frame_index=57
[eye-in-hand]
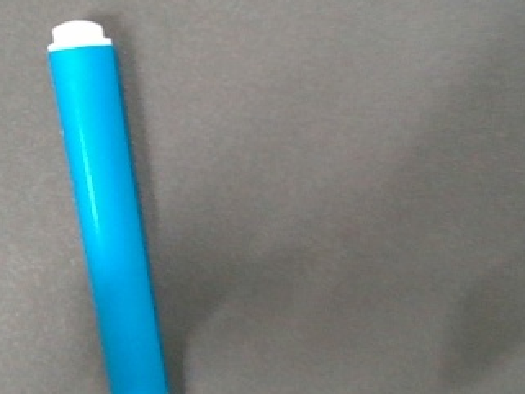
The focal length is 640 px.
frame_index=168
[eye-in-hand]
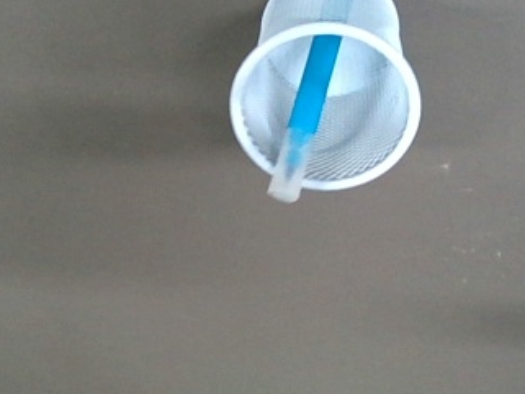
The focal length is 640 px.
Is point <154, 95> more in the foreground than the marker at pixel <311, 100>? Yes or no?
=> No.
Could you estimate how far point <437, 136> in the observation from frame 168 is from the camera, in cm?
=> 41.6 cm.
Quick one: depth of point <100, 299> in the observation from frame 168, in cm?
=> 53.1 cm.
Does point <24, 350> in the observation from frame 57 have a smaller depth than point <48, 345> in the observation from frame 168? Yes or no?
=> Yes.
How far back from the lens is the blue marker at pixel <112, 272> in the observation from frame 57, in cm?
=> 15.5 cm.
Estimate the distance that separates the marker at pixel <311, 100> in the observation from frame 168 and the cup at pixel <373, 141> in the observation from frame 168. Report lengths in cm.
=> 4.1 cm.
